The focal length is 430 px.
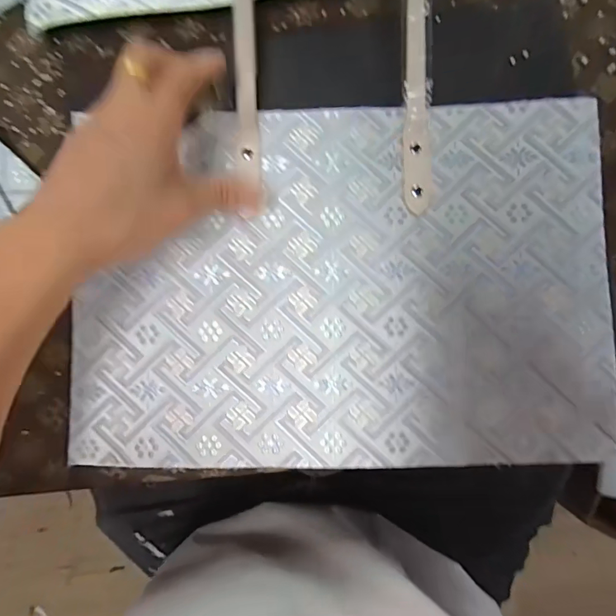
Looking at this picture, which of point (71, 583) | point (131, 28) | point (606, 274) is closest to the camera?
point (606, 274)

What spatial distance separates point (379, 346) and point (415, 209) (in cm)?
10.9

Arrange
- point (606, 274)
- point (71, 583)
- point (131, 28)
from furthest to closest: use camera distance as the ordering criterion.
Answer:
point (71, 583), point (131, 28), point (606, 274)

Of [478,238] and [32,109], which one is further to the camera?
[32,109]

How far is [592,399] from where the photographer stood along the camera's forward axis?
0.304 meters

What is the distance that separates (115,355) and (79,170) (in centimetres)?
14.7

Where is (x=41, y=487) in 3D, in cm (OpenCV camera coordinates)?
(-20.5, 13.9, 33.7)

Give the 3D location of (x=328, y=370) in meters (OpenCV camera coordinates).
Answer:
(0.016, 0.048, 0.323)

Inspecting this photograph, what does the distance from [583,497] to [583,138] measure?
24.99 inches

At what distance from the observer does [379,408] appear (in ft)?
1.045

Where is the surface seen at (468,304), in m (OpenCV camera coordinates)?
(0.120, -0.003, 0.313)

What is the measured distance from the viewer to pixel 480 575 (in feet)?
1.577

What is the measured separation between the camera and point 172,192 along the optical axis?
0.261m

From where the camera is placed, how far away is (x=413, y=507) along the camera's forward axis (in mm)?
534

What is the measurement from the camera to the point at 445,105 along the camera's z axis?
0.321 m

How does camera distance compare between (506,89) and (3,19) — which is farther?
(3,19)

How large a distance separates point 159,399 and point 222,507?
21.2 centimetres

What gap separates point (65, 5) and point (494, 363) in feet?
1.399

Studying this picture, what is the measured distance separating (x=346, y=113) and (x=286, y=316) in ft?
0.545

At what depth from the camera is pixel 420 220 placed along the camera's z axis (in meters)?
0.323

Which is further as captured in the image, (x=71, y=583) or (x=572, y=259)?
(x=71, y=583)

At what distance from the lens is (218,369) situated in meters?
0.326

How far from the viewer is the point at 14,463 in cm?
33.5
